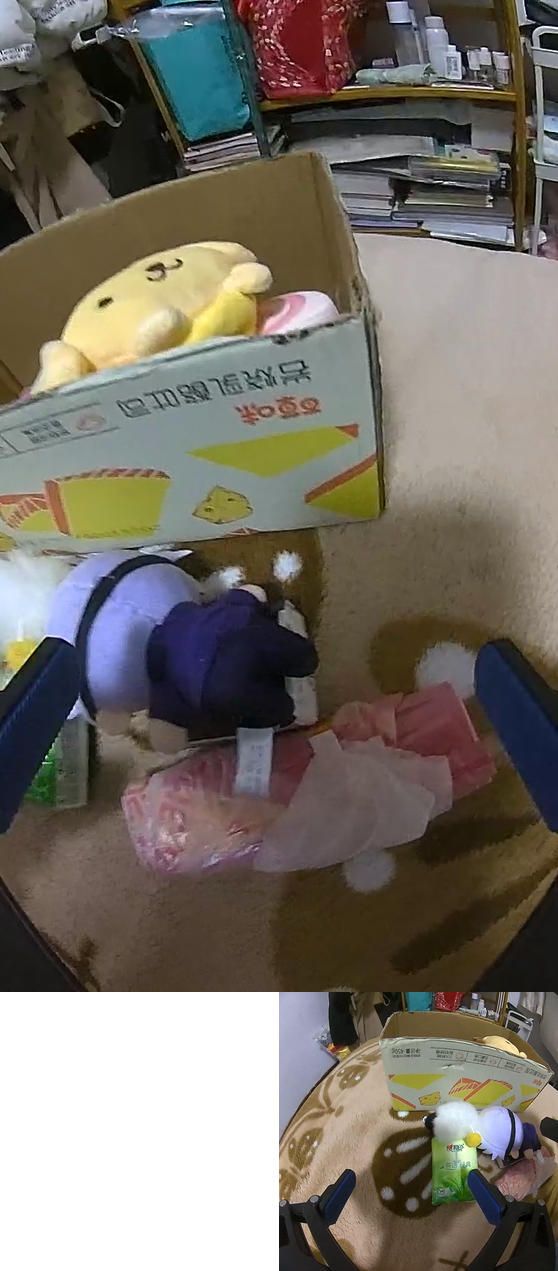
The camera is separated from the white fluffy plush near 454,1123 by 0.14 m.
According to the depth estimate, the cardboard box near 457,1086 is 0.15 m from the camera.
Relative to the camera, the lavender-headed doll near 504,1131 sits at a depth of 0.12 m.
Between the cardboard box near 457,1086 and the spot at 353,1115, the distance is 0.16 m.
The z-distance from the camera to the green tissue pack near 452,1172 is 0.13 m.
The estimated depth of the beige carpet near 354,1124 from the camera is 0.19 m.
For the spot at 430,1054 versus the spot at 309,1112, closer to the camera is the spot at 430,1054.
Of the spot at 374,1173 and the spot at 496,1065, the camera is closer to the spot at 496,1065.
